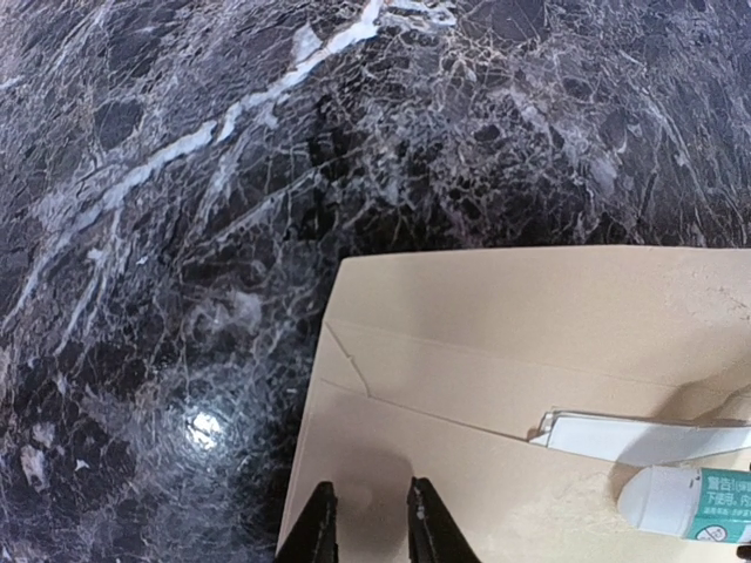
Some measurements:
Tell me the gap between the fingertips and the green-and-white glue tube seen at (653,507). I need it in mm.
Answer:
84 mm
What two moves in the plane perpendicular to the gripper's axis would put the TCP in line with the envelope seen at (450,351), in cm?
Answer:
right by 1.8 cm, up by 3.1 cm
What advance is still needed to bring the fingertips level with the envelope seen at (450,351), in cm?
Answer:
2.0 cm
